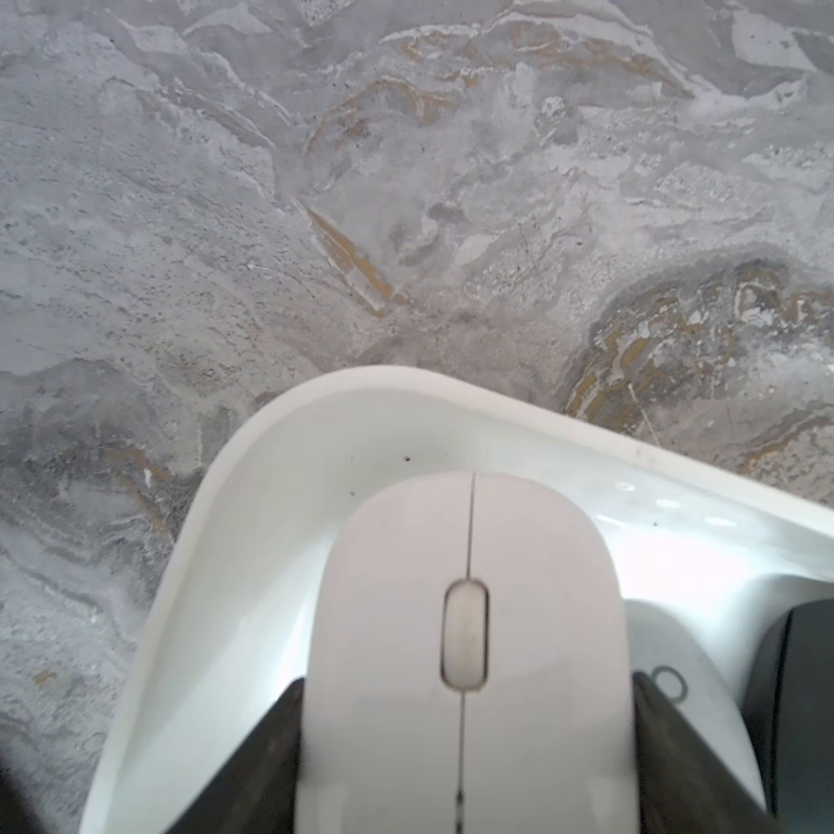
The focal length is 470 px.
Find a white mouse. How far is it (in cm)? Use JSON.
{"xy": [468, 684], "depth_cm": 7.1}
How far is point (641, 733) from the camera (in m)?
0.08
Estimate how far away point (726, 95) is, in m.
0.18
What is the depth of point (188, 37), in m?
0.19
